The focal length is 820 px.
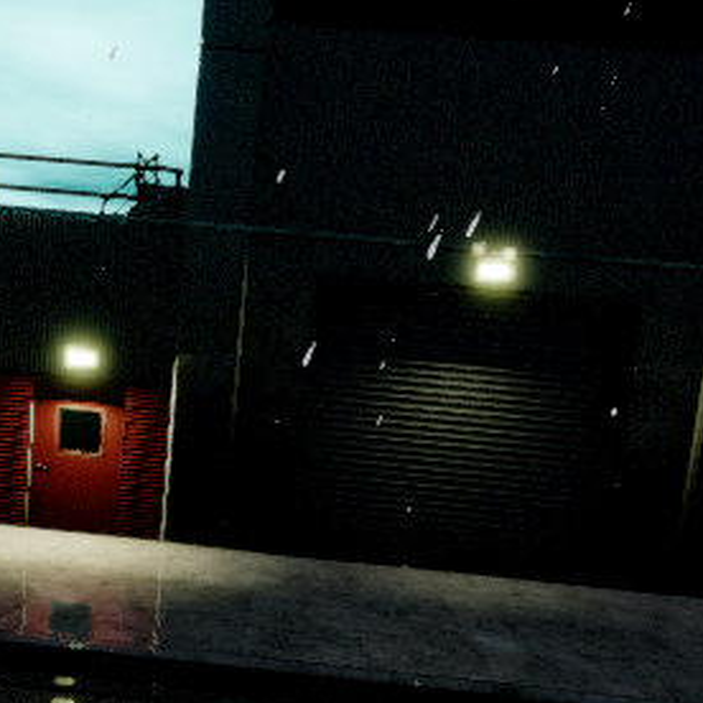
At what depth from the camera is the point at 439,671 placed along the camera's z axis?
777 centimetres

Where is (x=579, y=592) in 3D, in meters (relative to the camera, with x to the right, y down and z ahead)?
(3.34, 3.66, 12.20)

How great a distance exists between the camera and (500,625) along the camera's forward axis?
9.77 metres

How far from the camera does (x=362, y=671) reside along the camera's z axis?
7414 mm

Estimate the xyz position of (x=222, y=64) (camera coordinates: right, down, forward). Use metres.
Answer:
(-1.99, -4.08, 12.72)

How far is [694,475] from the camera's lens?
12.9 m

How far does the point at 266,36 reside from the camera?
12797 mm

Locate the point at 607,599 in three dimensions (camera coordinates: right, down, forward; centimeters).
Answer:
(365, 367, 1190)

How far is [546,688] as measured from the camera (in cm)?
758

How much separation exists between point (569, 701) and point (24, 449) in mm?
9020

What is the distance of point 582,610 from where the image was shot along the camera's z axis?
36.3 ft

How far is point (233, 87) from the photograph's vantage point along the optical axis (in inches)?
501

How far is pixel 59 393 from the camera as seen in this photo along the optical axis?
12637mm
